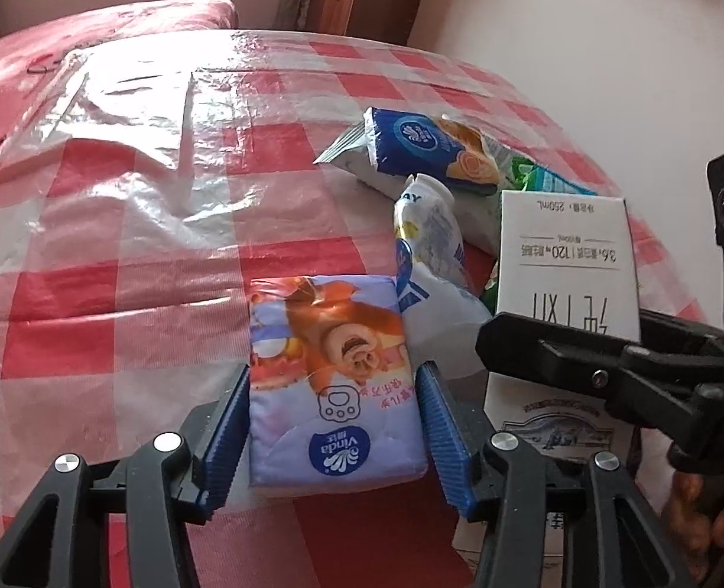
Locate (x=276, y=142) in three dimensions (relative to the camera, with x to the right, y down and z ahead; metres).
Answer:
(-0.054, -0.098, 0.215)

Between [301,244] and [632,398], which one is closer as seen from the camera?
[632,398]

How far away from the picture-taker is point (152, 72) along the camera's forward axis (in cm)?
24.9

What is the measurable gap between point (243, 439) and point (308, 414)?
0.069 ft

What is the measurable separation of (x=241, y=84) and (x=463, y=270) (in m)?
0.247

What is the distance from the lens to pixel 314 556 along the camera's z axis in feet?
0.312

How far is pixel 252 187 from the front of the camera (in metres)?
0.184

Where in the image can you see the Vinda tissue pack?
(333, 376)

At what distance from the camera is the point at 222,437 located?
3.16 inches

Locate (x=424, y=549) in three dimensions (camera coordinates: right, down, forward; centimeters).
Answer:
(2.4, 9.0, 10.4)

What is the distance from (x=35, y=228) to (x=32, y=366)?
8.3 centimetres

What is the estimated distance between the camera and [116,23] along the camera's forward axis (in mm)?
692

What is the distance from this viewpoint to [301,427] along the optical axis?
9.7 cm

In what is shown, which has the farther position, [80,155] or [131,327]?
[80,155]

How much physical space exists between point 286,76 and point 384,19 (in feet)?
4.705

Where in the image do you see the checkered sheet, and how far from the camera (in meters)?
(116,226), 0.146 meters

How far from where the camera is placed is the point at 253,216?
172 mm

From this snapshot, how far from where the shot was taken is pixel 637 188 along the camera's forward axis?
0.618m

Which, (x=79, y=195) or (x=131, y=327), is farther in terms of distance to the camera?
(x=79, y=195)
